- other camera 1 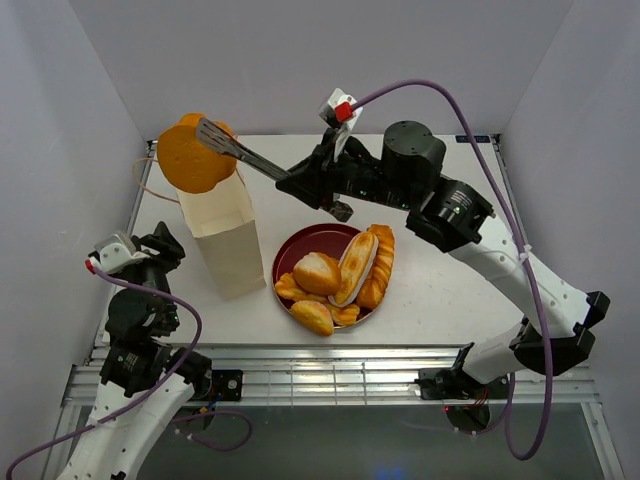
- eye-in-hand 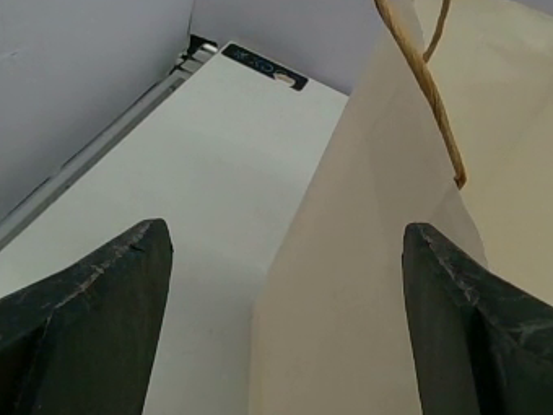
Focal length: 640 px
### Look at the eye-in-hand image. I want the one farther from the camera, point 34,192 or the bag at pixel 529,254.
point 34,192

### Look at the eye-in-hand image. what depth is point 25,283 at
498 millimetres

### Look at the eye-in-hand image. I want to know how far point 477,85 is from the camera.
363 millimetres

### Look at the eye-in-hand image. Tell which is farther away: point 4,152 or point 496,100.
point 4,152

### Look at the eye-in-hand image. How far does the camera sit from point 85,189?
576 millimetres

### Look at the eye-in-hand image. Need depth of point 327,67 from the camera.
775 millimetres

